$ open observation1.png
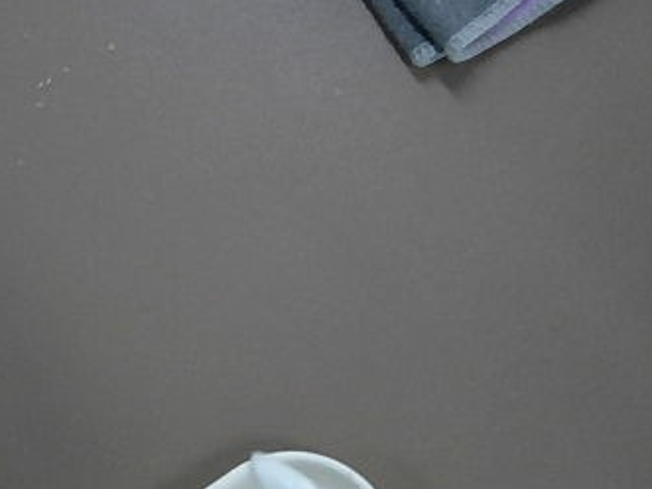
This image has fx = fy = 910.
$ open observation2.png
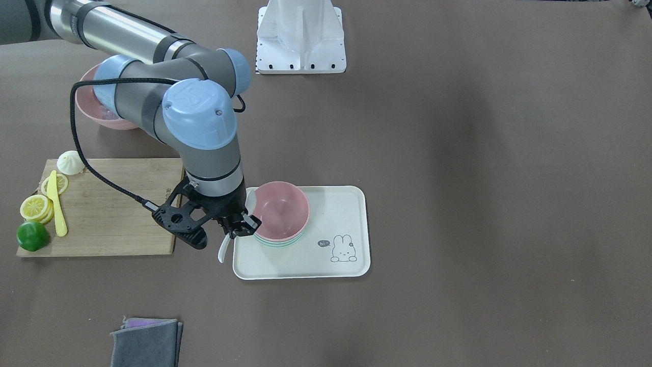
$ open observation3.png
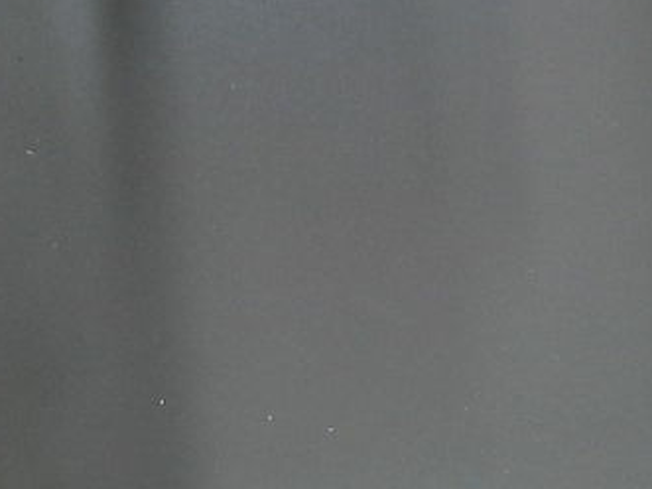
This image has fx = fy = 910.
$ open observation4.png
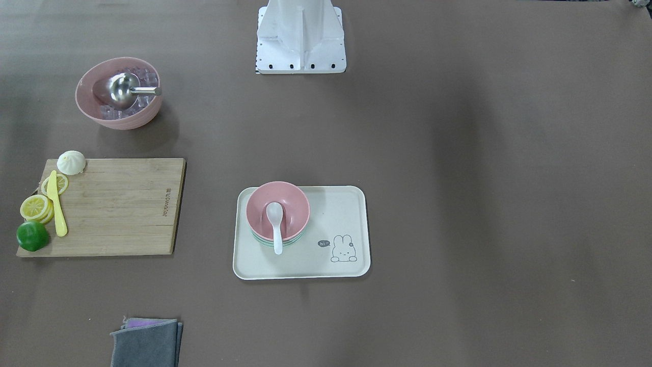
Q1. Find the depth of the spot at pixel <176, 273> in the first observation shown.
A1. Approximately 319 mm.

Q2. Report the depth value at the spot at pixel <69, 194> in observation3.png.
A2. I'd estimate 331 mm.

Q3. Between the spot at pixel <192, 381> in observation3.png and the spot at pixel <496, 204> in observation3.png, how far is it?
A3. ~129 mm

